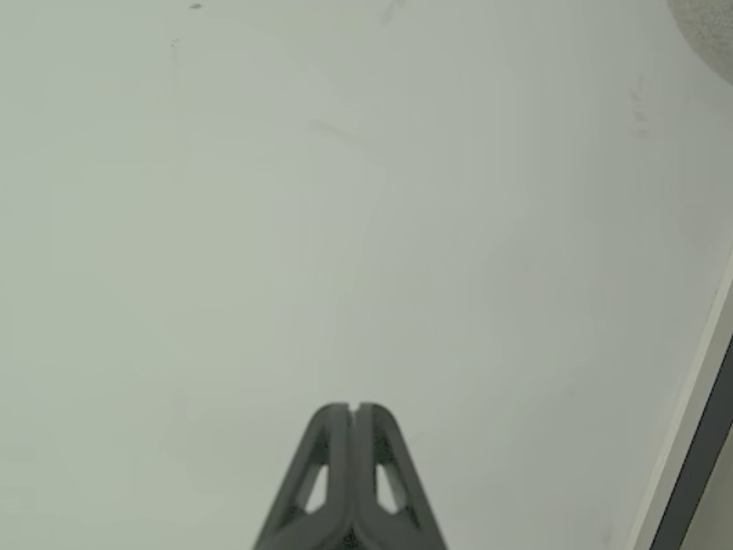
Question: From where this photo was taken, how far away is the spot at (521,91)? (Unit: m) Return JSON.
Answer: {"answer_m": 0.617}

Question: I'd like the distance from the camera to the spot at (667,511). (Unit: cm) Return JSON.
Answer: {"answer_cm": 78.3}

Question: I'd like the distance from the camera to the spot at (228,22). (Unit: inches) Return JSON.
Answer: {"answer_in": 22.9}

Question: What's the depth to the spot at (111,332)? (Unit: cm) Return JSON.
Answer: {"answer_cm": 66.5}

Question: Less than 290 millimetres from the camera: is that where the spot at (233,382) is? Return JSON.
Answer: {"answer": false}

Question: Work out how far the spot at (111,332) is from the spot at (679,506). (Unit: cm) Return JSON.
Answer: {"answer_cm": 67.8}

